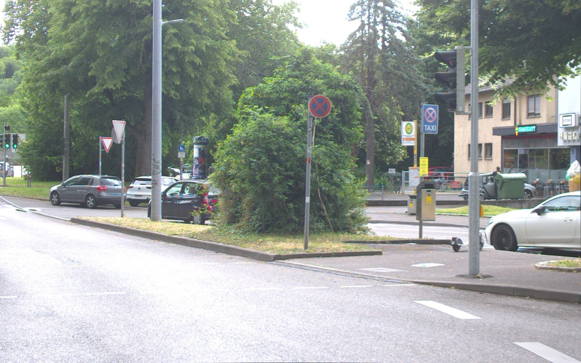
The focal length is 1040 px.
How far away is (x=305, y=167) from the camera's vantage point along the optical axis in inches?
875

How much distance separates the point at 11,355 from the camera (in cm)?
868

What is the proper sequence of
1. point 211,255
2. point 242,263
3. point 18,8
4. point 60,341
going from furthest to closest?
point 18,8, point 211,255, point 242,263, point 60,341

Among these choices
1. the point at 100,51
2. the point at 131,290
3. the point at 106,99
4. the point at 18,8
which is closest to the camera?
the point at 131,290

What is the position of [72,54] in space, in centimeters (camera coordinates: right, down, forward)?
(-1132, -640, 5434)

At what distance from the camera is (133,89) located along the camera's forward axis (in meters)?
56.2

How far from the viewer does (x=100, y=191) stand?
150 ft

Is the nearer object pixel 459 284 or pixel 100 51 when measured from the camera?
pixel 459 284

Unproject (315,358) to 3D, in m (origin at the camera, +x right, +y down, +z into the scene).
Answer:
(0.22, 1.48, 8.53)

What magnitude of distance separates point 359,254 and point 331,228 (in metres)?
3.91

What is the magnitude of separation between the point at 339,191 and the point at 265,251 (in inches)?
148

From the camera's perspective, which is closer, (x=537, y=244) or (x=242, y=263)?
(x=242, y=263)

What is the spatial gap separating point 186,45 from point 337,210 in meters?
28.1

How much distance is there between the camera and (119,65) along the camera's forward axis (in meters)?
51.2

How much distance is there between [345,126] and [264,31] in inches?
1728

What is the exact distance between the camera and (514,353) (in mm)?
9119

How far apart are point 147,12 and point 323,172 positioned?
33007 mm

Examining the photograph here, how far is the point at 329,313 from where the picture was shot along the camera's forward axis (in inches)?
452

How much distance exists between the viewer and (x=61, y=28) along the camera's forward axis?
56.2 metres

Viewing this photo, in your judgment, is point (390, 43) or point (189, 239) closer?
point (189, 239)

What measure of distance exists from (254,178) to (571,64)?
26.4ft

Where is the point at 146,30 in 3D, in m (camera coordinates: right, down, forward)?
(-7.03, -7.28, 51.51)

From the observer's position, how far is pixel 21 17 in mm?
66803
